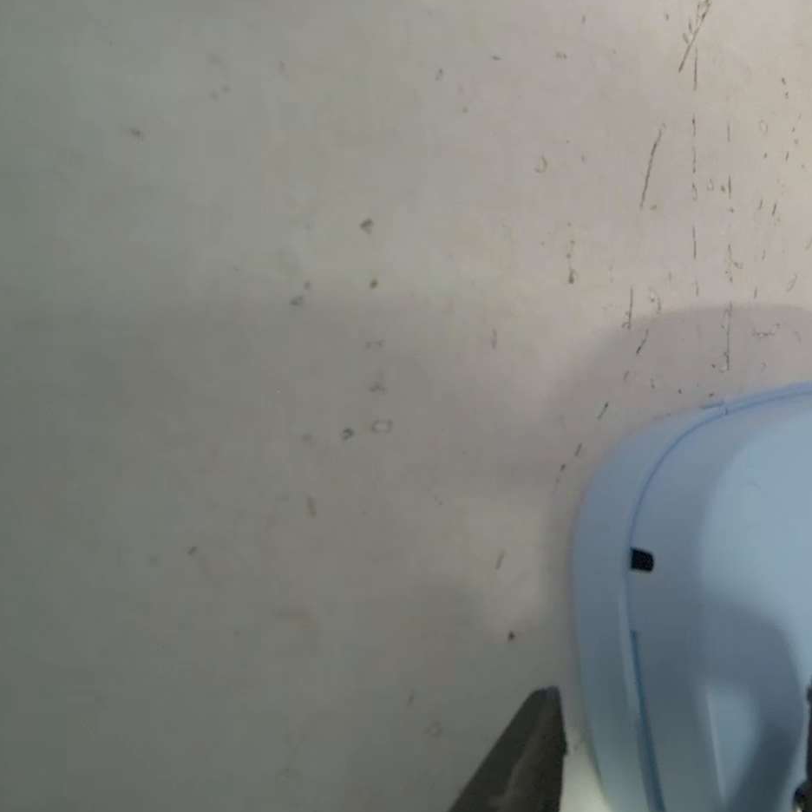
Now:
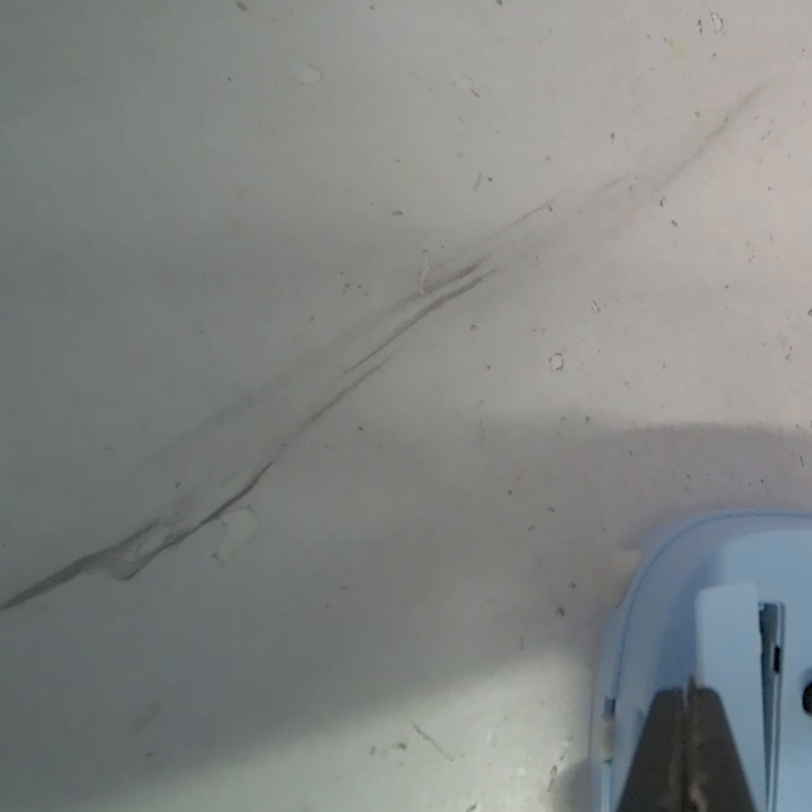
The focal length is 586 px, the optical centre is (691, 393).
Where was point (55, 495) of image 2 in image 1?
out of view
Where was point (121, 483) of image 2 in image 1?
out of view
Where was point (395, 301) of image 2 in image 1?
out of view
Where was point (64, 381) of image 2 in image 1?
out of view
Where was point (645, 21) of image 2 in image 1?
out of view
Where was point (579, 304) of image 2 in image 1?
out of view
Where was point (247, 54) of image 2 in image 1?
out of view
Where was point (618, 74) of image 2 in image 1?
out of view
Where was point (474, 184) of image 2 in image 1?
out of view
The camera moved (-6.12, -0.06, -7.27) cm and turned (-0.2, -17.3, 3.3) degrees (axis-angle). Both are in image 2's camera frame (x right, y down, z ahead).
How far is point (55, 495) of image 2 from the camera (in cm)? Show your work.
In image 1: out of view, so can't triangulate
Depth by eye ≈ 11.3 cm
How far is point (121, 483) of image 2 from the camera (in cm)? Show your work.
In image 1: out of view, so can't triangulate
Depth by eye ≈ 11.7 cm
